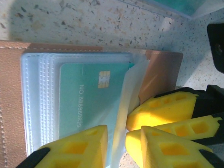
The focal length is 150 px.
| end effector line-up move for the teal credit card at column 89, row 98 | 2.2 cm left, 1.9 cm up |
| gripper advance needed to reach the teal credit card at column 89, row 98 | 1.1 cm |
